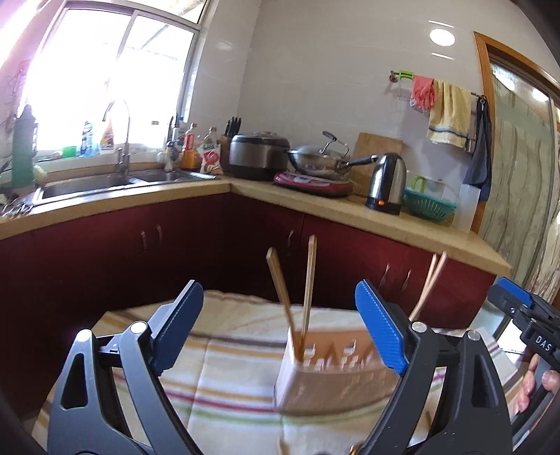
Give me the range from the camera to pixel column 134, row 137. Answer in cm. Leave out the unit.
96.8
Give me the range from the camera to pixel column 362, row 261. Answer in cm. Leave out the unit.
65.5
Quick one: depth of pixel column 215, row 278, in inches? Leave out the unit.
37.9
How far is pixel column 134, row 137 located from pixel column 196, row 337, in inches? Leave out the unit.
46.5
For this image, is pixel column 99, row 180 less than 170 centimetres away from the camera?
Yes.
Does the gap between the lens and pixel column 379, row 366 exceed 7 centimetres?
Yes.
